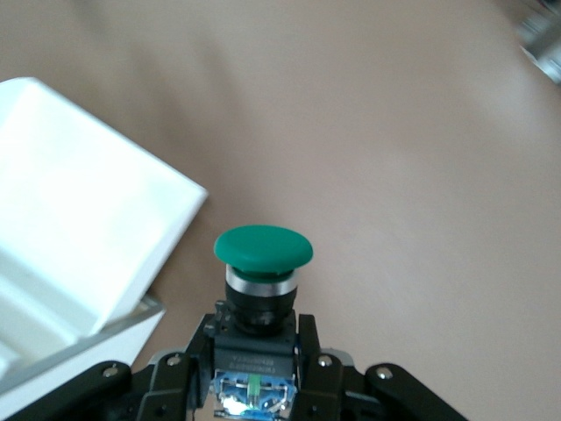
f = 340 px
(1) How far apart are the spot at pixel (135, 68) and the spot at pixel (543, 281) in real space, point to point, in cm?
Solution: Close to 59 centimetres.
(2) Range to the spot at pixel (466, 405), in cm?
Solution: Approximately 40 centimetres.
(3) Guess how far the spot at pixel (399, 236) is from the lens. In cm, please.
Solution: About 42 centimetres.
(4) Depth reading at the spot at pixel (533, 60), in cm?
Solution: It's about 42 centimetres away.
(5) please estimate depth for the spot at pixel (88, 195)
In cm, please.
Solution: About 39 centimetres.
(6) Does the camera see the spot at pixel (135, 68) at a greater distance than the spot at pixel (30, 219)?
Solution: Yes.
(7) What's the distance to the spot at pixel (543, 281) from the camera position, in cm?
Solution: Estimated at 40 centimetres.
